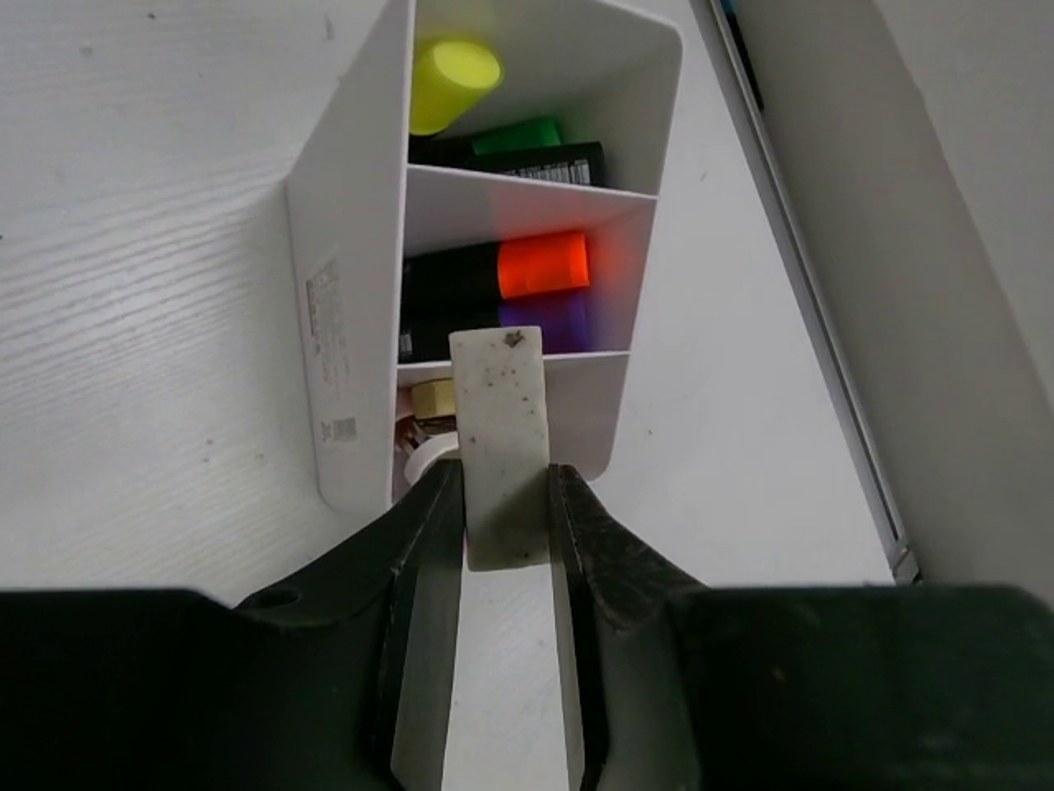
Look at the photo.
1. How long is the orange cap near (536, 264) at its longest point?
3.2 cm
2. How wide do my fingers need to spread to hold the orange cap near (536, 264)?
2.0 cm
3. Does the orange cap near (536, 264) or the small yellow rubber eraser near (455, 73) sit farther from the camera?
The orange cap
